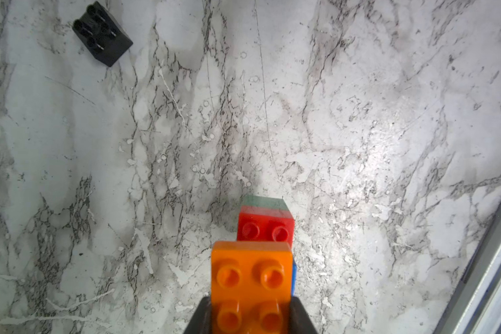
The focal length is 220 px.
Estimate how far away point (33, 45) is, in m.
0.20
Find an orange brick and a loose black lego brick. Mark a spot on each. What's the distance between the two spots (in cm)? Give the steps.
Orange brick: at (252, 281), depth ≈ 7.9 cm
Loose black lego brick: at (102, 34), depth ≈ 18.0 cm
Gap across the image ≈ 18.9 cm
Depth gap = 18.0 − 7.9 = 10.1 cm
Distance = √(gap across the image² + depth gap²) = √(18.9² + 10.1²) = 21.4 cm
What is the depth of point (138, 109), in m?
0.20
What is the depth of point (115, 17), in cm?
19.3
